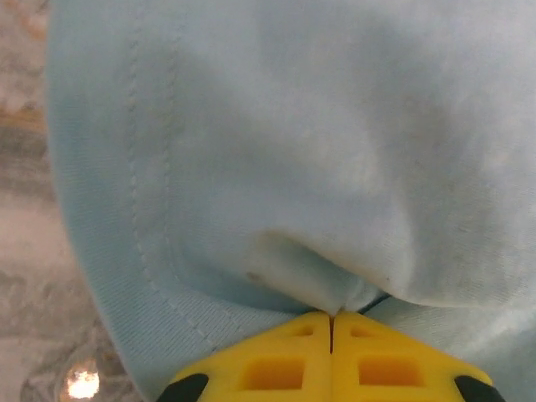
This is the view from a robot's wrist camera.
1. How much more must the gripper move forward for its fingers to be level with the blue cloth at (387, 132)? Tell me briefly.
Estimated 9 mm.
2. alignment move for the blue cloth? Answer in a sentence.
It needs 11 mm to the right and 47 mm up.
